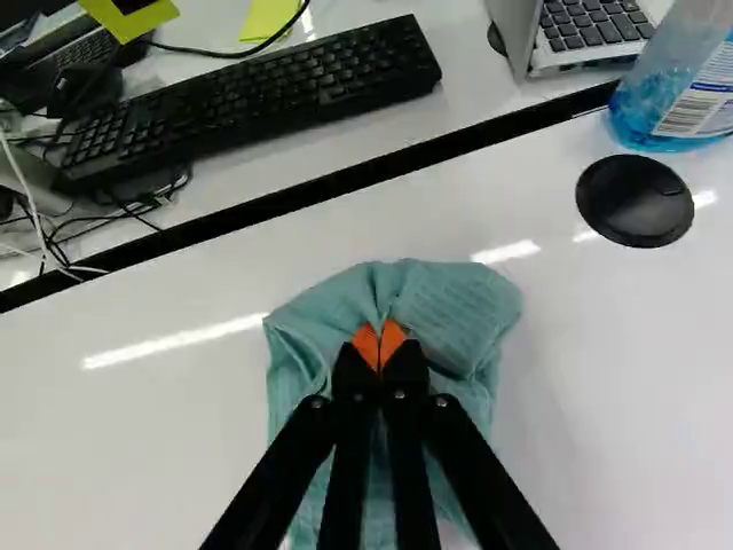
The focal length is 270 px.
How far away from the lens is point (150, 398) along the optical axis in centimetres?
24.5

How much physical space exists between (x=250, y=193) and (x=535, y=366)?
12.20 inches

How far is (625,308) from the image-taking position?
0.673ft

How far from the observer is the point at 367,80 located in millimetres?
273

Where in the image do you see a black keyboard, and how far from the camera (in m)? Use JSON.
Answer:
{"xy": [253, 96], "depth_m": 0.288}

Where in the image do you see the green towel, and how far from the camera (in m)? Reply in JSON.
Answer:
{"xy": [464, 311], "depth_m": 0.185}

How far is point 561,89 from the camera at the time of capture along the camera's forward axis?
0.868 ft

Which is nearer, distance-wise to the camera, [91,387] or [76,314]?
[91,387]

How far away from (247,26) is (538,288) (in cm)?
50.1

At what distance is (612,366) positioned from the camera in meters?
0.195

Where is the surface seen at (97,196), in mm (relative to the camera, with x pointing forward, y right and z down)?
(307, -320, -103)

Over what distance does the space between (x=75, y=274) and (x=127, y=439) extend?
21.1 cm

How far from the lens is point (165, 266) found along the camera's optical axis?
0.941 ft

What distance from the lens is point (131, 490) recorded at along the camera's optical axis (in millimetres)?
223

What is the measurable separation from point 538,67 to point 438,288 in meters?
0.244

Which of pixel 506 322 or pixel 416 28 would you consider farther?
pixel 416 28

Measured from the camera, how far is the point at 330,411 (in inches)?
4.93

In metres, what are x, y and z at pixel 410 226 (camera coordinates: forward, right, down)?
(0.255, 0.032, -0.055)

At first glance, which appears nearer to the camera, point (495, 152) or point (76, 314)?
point (495, 152)

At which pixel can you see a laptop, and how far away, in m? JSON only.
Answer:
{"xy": [590, 25], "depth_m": 0.257}

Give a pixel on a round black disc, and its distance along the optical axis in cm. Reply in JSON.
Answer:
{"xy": [636, 201], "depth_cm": 22.4}
